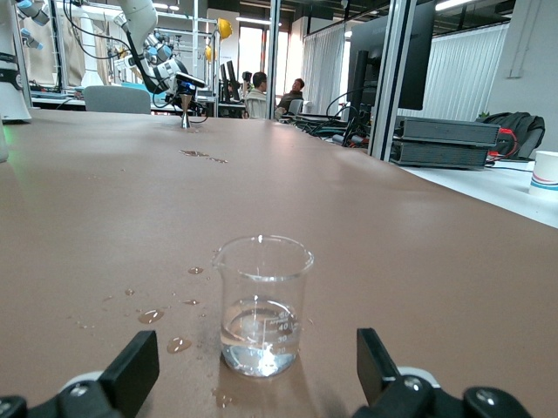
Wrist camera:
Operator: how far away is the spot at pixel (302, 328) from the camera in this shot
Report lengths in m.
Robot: 0.217 m from the camera.
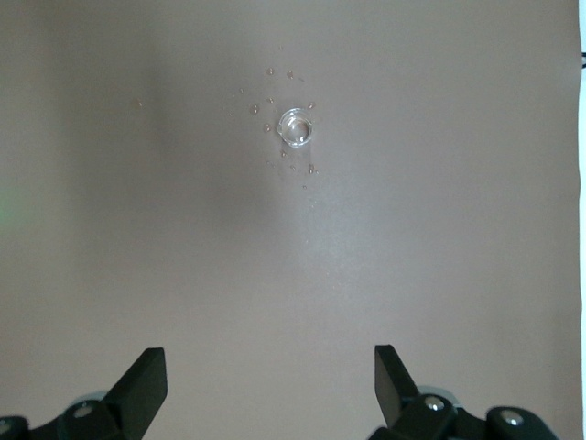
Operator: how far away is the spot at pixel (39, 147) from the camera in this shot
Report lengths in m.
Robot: 0.558 m from the camera.
